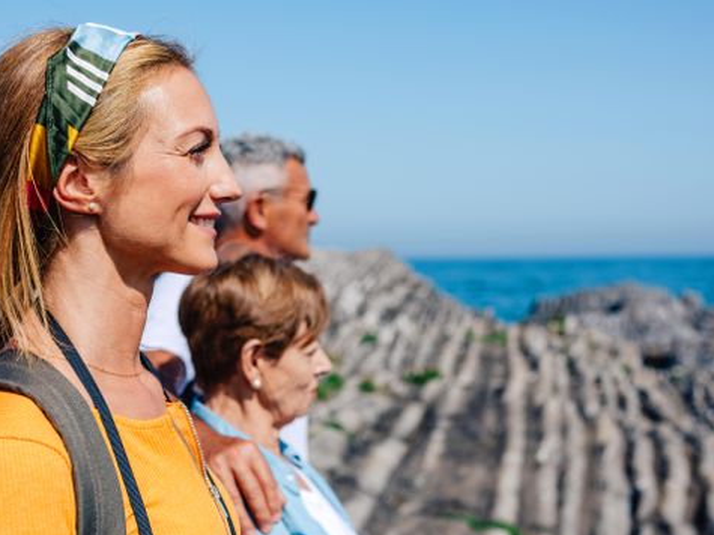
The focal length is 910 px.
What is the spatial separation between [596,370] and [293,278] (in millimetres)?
12279

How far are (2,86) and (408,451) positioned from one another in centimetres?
803

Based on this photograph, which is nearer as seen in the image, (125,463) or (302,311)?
(125,463)

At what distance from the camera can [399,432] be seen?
32.2 feet

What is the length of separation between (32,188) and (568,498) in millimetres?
7759

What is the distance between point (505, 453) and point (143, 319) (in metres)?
8.29

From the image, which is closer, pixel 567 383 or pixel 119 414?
pixel 119 414

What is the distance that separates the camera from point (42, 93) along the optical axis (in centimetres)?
163

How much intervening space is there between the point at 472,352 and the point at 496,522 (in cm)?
749

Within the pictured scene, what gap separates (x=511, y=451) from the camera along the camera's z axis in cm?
972

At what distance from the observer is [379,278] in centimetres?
2504

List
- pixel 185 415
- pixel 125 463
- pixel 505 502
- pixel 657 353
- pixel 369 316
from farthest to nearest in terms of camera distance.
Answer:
pixel 657 353 > pixel 369 316 > pixel 505 502 > pixel 185 415 > pixel 125 463

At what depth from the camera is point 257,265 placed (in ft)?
9.63

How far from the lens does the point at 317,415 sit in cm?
964

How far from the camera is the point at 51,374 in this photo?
1.52 metres

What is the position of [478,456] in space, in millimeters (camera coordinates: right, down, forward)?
(1274, 1975, 9565)

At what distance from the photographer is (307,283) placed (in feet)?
9.66

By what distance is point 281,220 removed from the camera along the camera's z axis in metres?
4.12

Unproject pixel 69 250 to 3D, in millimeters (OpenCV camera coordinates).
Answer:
(-548, -33, 1734)

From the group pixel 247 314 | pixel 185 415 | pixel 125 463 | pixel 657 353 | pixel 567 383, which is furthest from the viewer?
pixel 657 353

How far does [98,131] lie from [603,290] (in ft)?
132

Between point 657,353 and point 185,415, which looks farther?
point 657,353

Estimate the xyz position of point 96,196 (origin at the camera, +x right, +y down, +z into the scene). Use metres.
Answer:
(-0.48, -0.13, 1.68)
